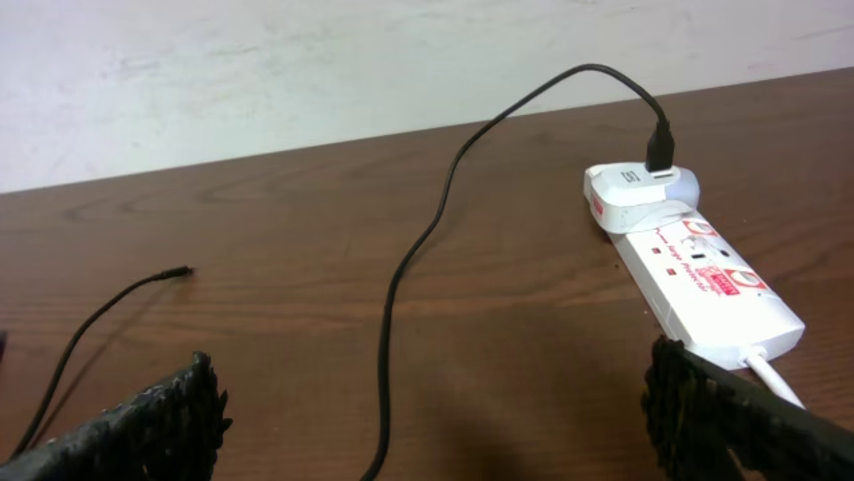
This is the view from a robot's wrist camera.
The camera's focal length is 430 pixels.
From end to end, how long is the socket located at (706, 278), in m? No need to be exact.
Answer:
~0.10 m.
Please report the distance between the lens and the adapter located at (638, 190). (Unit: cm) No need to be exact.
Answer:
~30 cm.
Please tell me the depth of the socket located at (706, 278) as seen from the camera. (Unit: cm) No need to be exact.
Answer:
~27 cm.
